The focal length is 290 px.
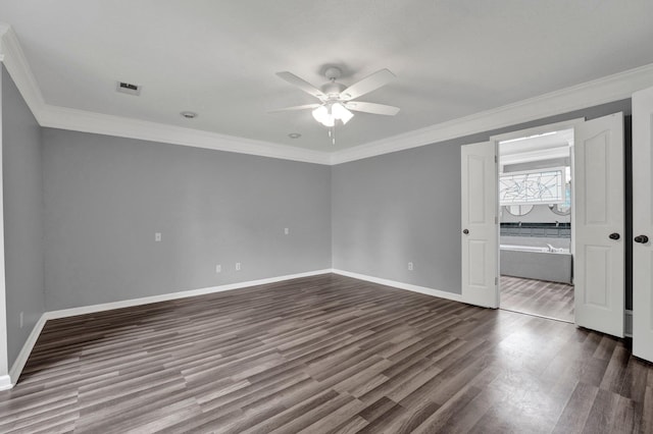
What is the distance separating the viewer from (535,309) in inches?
149

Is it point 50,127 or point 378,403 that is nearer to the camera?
point 378,403

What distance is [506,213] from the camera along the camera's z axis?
25.7 feet

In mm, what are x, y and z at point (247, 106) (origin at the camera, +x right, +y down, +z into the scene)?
(-968, -1356, 3566)

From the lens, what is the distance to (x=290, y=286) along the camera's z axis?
199 inches

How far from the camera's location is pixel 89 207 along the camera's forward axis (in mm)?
3791

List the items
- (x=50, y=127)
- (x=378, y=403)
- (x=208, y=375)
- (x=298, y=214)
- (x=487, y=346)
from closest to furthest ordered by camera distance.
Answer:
1. (x=378, y=403)
2. (x=208, y=375)
3. (x=487, y=346)
4. (x=50, y=127)
5. (x=298, y=214)

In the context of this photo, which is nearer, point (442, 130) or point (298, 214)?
point (442, 130)

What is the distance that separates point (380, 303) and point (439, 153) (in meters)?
2.43

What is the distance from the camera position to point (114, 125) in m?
3.94

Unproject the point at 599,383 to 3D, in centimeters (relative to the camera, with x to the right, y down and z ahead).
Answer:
(197, 120, 210)

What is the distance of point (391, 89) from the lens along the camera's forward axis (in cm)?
311

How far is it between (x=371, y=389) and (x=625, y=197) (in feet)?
10.3

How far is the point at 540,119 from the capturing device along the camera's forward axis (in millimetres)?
3463

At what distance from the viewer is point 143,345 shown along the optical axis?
2.79 metres

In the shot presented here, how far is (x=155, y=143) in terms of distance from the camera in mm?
4281

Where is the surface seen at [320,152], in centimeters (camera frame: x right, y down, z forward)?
(-12, -135, 608)

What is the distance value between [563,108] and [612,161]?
785 millimetres

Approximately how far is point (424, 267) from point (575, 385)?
2592mm

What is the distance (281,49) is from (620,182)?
3.43 metres

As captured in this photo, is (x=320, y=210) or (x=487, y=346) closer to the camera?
(x=487, y=346)

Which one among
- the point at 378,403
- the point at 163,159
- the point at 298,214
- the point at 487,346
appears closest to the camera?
the point at 378,403

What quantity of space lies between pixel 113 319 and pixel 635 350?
17.4ft
